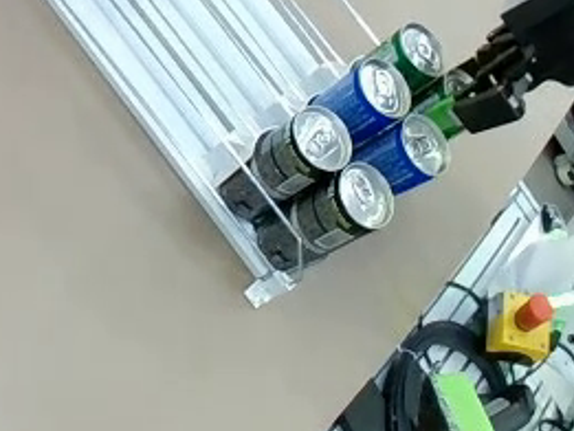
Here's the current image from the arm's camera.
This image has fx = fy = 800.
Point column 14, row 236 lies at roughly 55 centimetres from the camera.
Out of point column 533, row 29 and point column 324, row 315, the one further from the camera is point column 324, row 315.
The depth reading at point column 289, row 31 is 78 centimetres.
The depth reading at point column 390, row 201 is 60 centimetres.
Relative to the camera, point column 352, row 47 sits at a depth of 84 centimetres.
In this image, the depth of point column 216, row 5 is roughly 73 centimetres.
